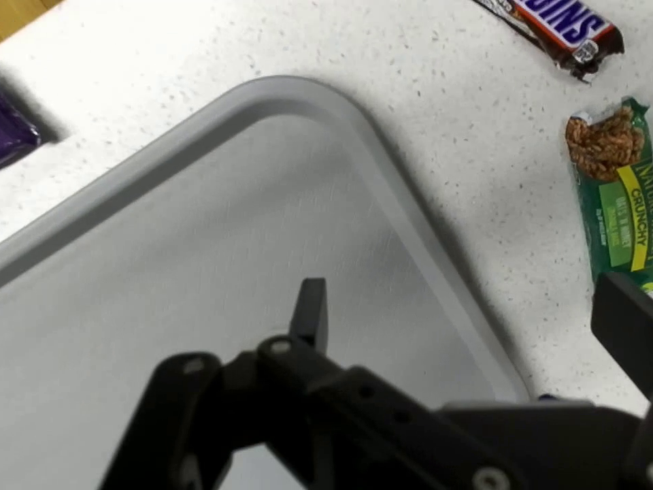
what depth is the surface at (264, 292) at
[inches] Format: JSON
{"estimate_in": 12.5}

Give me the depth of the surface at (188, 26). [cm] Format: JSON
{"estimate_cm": 27.0}

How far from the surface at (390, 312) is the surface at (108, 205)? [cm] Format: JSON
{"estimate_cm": 18.1}

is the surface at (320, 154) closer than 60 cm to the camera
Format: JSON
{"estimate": true}

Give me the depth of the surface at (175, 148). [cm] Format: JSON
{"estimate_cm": 27.3}

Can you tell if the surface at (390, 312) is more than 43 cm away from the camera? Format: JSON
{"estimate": false}

